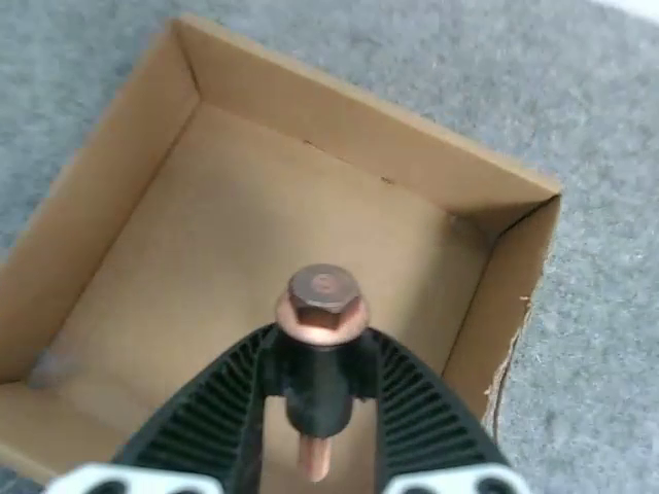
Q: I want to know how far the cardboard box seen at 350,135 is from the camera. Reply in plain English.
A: The cardboard box seen at 350,135 is at a depth of 18.6 centimetres.
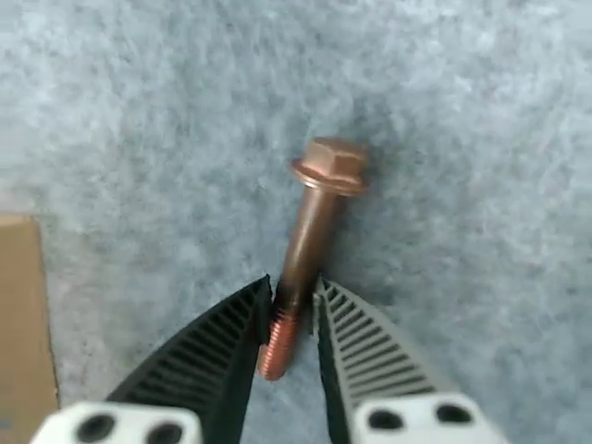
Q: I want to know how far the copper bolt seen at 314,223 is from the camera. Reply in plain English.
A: The copper bolt seen at 314,223 is at a depth of 10.7 centimetres.
